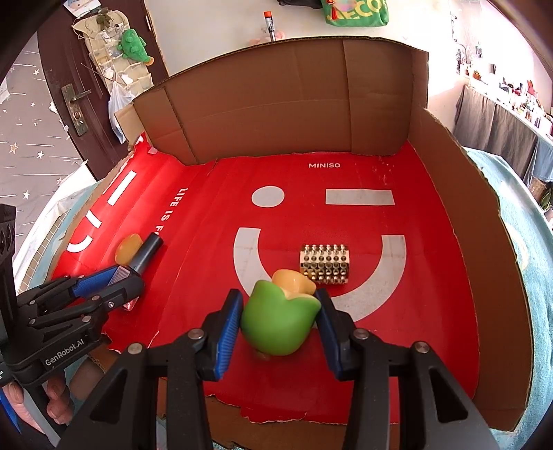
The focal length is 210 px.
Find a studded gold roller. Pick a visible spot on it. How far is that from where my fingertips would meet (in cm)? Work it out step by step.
Where the fingertips would meet: pixel (278, 299), depth ≈ 12.9 cm
Studded gold roller: pixel (325, 263), depth ≈ 12.5 cm
Ahead = object depth - fingertip depth = 12.5 - 12.9 = -0.4 cm
Right of the fingertips ≈ 2.8 cm
Down from the fingertips ≈ -2.3 cm
Straight-line distance = sqrt(ahead^2 + right^2 + down^2) = sqrt((-0.4)^2 + 2.8^2 + (-2.3)^2) = 3.6 cm
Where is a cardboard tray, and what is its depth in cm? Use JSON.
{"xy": [276, 103], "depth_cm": 19.4}
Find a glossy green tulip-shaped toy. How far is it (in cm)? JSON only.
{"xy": [276, 320], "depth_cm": 9.3}
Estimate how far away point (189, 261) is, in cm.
17.0
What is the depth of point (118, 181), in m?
0.21
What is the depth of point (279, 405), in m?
0.09
